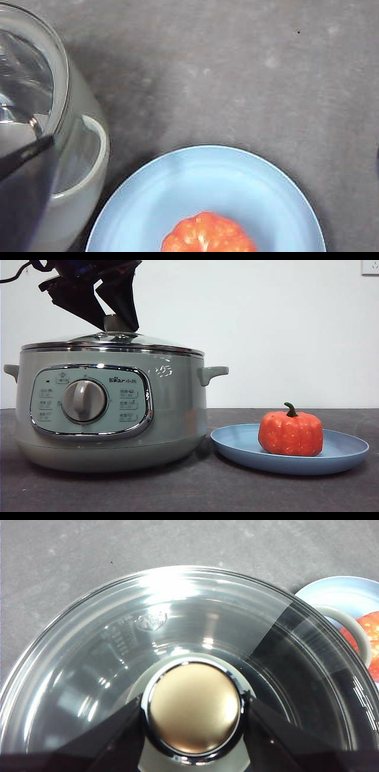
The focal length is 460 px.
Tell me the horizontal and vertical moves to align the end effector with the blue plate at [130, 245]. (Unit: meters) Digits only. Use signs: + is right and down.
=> -0.078, +0.229
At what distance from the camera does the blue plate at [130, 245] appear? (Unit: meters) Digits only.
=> 0.407
